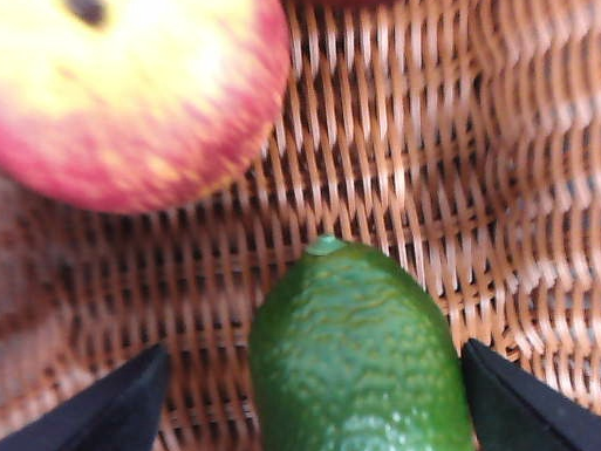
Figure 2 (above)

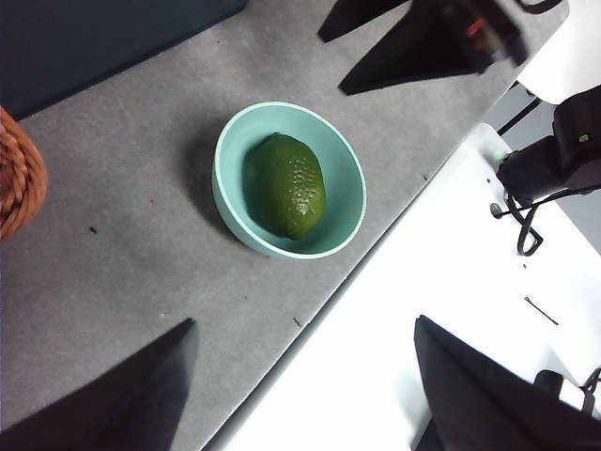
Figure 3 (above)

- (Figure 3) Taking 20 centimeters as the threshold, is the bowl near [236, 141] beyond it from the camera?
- yes
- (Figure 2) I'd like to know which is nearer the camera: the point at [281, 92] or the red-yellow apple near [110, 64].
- the red-yellow apple near [110, 64]
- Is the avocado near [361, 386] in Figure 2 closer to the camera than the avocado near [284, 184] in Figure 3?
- yes
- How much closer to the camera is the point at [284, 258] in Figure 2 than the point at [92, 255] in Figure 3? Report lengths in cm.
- 11.0 centimeters
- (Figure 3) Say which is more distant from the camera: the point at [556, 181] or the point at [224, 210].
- the point at [556, 181]
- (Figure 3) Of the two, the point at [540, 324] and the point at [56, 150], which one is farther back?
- the point at [540, 324]
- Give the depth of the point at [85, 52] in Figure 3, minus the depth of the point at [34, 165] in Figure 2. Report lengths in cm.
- 20.8 centimeters
